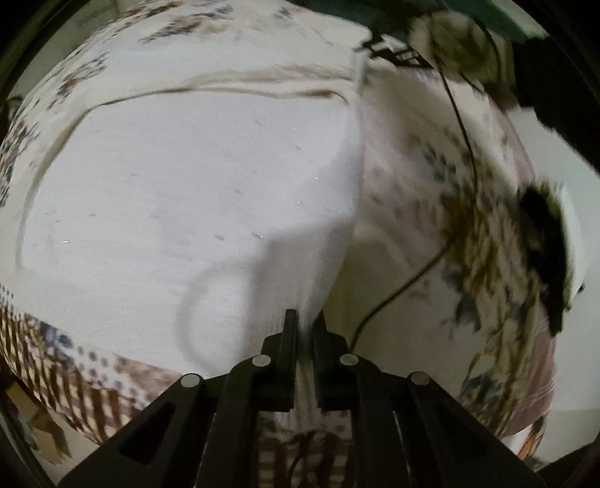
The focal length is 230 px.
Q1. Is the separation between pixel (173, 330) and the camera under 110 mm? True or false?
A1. False.

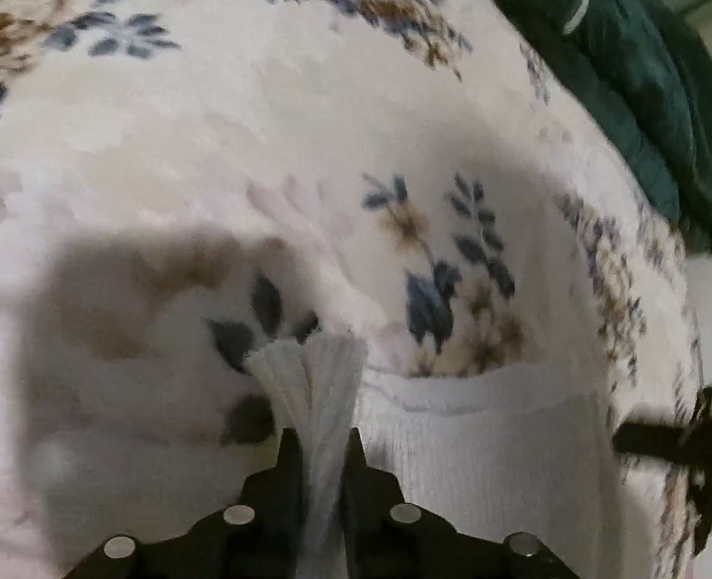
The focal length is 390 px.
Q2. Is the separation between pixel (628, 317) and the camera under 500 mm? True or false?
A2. True.

